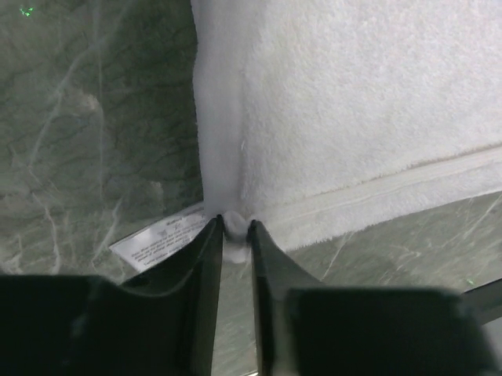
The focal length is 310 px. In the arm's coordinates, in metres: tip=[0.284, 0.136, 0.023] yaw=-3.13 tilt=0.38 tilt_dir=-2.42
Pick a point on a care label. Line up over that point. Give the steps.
Care label: pixel (159, 240)
Spot straight below the gripper: (230, 207)
Gap right in the image ≈ -0.039 m
Gap up in the image ≈ -0.017 m
Image right, in the arm's axes = (cos(yaw), sin(yaw)) = (cos(-3.13), sin(-3.13)) = (-1.000, -0.012)
Image up, in the arm's axes = (-sin(yaw), cos(yaw)) = (0.012, -1.000)
Move = gap right × image right + gap up × image up = -0.039 × (-1.000, -0.012) + (-0.017) × (0.012, -1.000) = (0.039, 0.017) m
Goal = tip + move = (0.284, 0.136) + (0.039, 0.017) = (0.323, 0.153) m
Distance to move = √(0.039² + 0.017²) = 0.043 m
Lined up already (within 0.02 m)? 0.043 ≥ 0.02, so no
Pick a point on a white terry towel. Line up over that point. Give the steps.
White terry towel: pixel (349, 113)
Spot straight below the gripper: (230, 207)
Gap right in the image ≈ 0.058 m
Gap up in the image ≈ 0.046 m
Image right, in the arm's axes = (cos(yaw), sin(yaw)) = (cos(-3.13), sin(-3.13)) = (-1.000, -0.012)
Image up, in the arm's axes = (-sin(yaw), cos(yaw)) = (0.012, -1.000)
Move = gap right × image right + gap up × image up = 0.058 × (-1.000, -0.012) + 0.046 × (0.012, -1.000) = (-0.057, -0.047) m
Goal = tip + move = (0.284, 0.136) + (-0.057, -0.047) = (0.227, 0.089) m
Distance to move = √((-0.057)² + (-0.047)²) = 0.074 m
Lined up already (within 0.02 m)? 0.074 ≥ 0.02, so no
